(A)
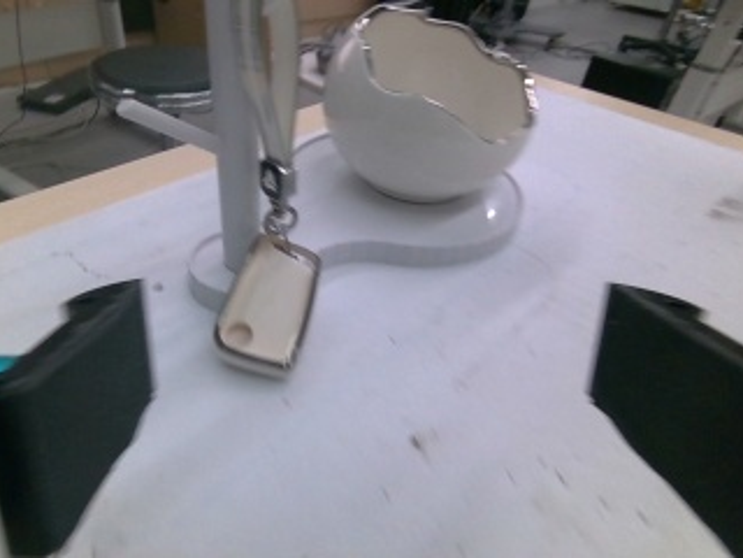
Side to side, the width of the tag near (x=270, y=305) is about 4 cm.
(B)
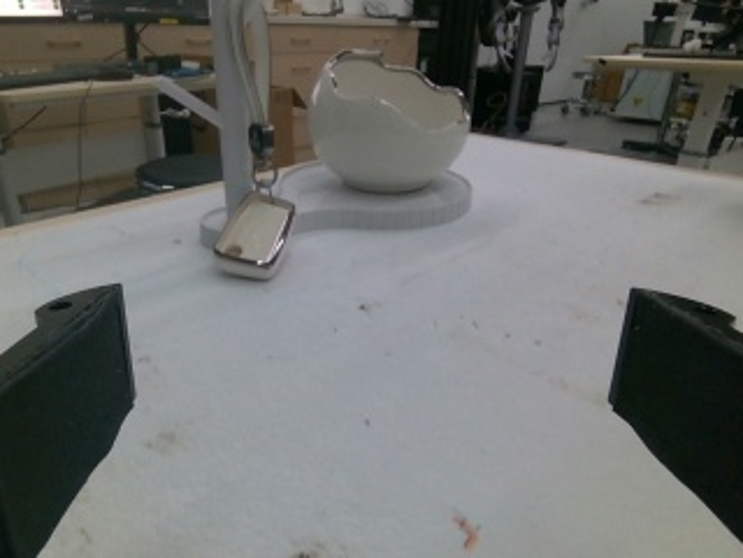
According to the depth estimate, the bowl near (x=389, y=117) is 37 cm from the camera.
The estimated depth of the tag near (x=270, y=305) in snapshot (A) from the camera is 24 cm.
